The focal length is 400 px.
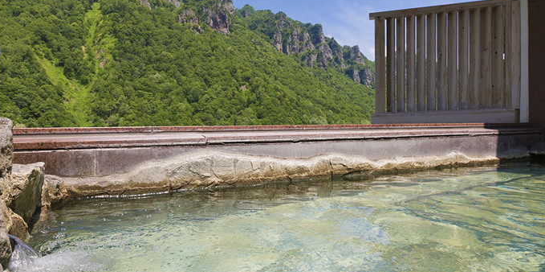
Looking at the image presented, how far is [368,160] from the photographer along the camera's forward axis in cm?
484

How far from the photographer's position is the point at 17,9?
5618cm

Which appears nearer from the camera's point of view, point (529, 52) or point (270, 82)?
point (529, 52)

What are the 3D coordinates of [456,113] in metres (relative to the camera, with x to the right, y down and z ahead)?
(3.73, -0.45, 7.93)

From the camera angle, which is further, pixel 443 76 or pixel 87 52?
pixel 87 52

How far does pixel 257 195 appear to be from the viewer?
3.76 m

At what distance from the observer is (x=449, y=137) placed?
216 inches

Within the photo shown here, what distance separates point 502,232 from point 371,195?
1.39 metres

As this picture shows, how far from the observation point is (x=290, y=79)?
220ft

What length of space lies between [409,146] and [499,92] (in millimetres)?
3717

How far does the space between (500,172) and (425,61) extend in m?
4.07

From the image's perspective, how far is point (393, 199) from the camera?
3449 millimetres

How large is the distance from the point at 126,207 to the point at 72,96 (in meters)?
53.8

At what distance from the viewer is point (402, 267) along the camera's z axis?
1.88m

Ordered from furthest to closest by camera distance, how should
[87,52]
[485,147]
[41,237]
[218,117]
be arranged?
[87,52] → [218,117] → [485,147] → [41,237]

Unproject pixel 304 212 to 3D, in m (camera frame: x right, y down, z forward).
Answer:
(0.25, 0.59, 3.06)

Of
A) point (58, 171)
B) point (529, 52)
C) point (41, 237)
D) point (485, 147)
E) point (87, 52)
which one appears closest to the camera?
point (41, 237)

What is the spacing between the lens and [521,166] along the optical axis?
551cm

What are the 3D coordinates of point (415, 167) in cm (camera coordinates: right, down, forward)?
(188, 42, 513)

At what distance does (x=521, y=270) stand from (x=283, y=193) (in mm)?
2327

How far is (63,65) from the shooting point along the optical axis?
5464 cm

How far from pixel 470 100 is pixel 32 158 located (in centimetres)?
759
